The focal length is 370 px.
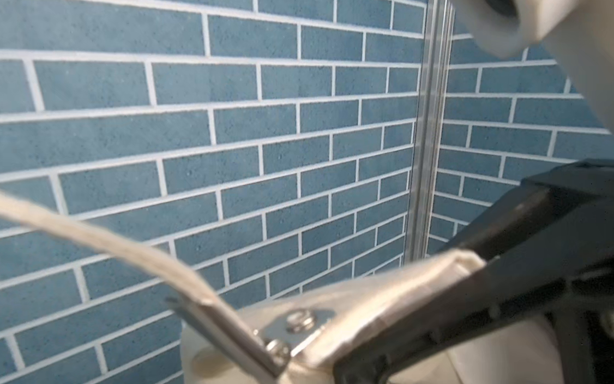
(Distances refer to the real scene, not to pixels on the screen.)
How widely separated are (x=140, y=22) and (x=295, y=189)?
0.26m

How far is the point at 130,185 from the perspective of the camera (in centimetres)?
36.4

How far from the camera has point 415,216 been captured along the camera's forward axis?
2.389ft

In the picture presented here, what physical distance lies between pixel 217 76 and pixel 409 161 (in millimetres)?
413

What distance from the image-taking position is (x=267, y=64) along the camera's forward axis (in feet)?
1.47

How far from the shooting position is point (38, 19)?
0.986ft

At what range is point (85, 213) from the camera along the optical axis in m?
0.34

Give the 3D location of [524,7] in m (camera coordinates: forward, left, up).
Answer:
(0.075, -0.042, 0.032)

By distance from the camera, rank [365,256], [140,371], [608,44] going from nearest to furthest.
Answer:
[608,44], [140,371], [365,256]

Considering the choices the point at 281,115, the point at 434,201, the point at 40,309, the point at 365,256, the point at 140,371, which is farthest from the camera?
the point at 434,201

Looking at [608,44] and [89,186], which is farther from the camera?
[89,186]

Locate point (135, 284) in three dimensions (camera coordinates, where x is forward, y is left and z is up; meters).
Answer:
(0.381, 0.183, -0.094)

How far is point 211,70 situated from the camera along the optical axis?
403 millimetres

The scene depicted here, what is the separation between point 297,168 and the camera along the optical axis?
0.51 m

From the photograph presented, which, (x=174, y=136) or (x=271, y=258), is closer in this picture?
(x=174, y=136)

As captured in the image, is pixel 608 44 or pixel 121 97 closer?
pixel 608 44

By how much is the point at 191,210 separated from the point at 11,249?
0.534ft

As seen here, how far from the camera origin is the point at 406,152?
68.6 cm

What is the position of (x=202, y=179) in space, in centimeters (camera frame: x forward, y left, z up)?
(41.4, 11.8, 1.0)

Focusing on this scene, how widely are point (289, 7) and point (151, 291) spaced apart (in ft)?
1.12

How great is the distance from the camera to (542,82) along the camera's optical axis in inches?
22.08

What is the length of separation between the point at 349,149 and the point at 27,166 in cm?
40.3

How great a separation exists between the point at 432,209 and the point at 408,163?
104mm
